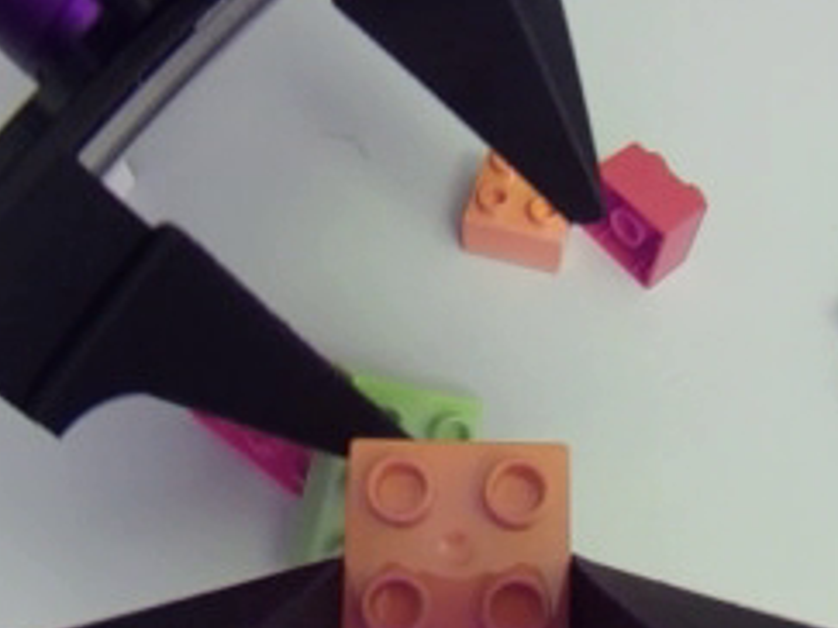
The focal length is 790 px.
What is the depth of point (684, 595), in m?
0.084
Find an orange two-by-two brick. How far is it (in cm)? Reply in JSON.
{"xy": [460, 550], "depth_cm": 10.7}
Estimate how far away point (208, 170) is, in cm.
26.7
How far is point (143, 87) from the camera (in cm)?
9.9
